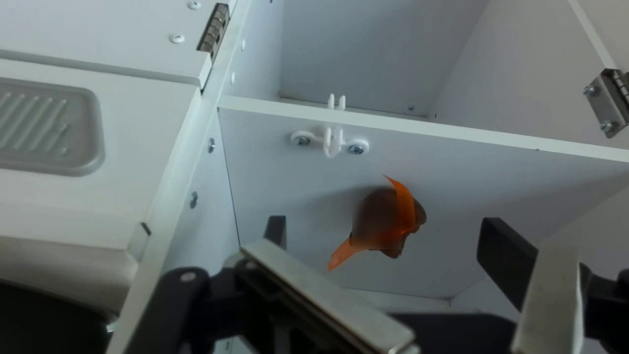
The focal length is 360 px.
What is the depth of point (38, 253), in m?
0.135
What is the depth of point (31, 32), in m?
0.183
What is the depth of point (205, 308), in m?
0.098
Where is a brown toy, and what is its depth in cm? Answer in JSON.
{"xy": [378, 221], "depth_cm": 22.6}
